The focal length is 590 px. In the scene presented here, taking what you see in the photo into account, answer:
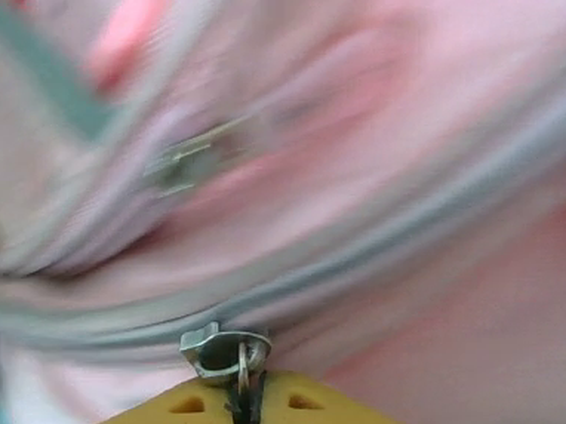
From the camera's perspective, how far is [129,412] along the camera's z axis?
7.7 centimetres

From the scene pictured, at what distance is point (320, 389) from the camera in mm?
86

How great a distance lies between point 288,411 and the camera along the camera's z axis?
0.079 metres

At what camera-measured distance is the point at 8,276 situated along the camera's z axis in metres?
0.115
